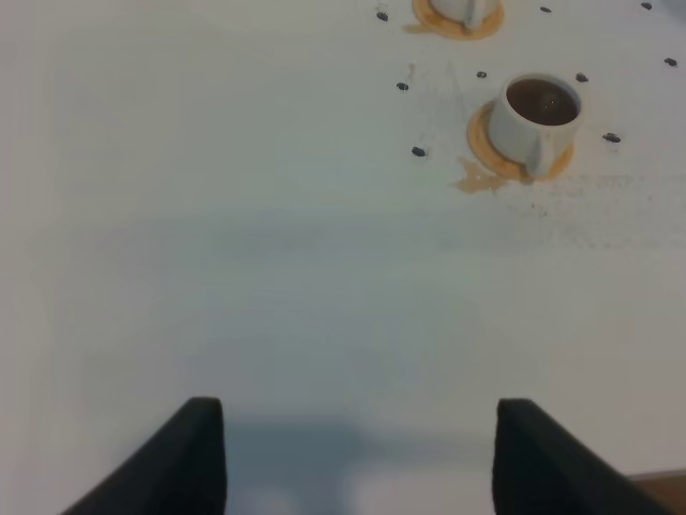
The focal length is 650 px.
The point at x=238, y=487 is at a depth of 11.3 centimeters.
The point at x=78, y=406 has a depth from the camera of 33.3 centimeters.
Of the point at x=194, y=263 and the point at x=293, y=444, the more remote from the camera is the point at x=194, y=263.
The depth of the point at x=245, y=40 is 49.5 centimeters.
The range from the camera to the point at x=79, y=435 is 32.5 centimeters.
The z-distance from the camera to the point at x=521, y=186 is 43.9 centimeters.
